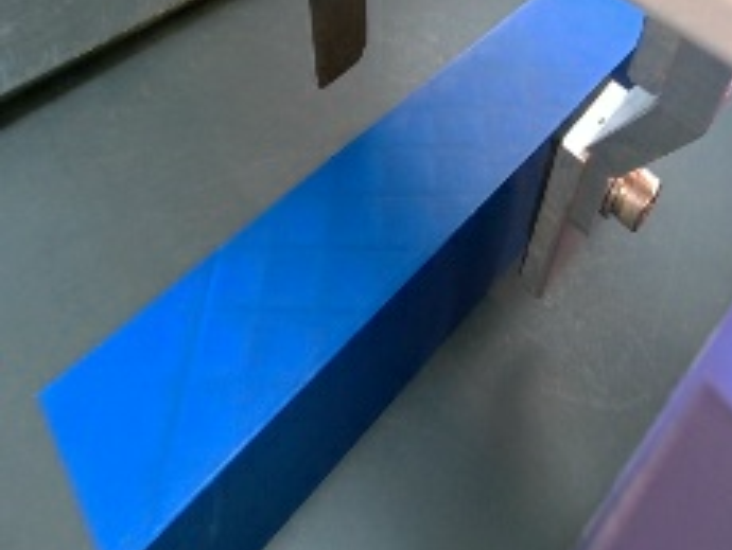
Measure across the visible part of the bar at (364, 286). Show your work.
Actual size ≈ 5.4 cm
Endpoints: (273, 207), (435, 349)
Apparent size = √((435 − 273)² + (349 − 207)²) = 215 px
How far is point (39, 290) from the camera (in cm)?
15.8
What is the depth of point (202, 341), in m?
0.106
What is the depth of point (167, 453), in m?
0.094
